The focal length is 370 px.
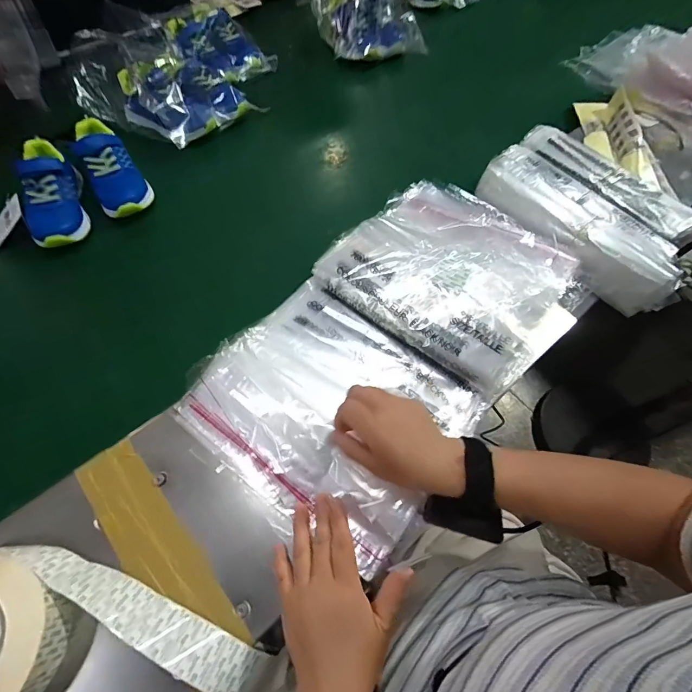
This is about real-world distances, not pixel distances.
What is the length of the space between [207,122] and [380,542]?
0.700 m

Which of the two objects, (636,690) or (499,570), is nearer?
(636,690)

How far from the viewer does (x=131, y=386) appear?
50.9cm

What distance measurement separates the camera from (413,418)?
333mm

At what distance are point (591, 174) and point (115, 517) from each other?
775mm

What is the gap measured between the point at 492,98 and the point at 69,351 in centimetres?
91.0

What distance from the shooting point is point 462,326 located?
0.437 meters

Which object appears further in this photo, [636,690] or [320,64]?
[320,64]

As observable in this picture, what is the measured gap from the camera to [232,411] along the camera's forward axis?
0.410 m

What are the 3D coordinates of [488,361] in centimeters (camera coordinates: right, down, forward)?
(16.3, 1.8, 42.6)

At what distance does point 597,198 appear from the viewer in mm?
556

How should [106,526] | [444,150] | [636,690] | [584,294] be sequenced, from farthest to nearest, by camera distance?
[444,150], [584,294], [106,526], [636,690]

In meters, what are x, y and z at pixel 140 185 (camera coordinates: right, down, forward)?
(-0.318, -0.249, 0.579)

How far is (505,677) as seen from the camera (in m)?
0.202

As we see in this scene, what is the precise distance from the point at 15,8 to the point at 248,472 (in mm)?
758

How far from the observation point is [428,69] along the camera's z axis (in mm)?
782

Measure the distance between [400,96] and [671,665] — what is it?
0.960 m

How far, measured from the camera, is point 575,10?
0.985 meters

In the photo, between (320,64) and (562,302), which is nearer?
(562,302)

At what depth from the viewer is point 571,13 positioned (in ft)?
3.185

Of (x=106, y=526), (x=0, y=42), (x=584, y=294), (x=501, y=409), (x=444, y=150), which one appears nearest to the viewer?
(x=106, y=526)

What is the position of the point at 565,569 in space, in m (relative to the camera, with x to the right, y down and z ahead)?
(0.259, 0.264, 0.440)

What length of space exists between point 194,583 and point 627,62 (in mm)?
1198
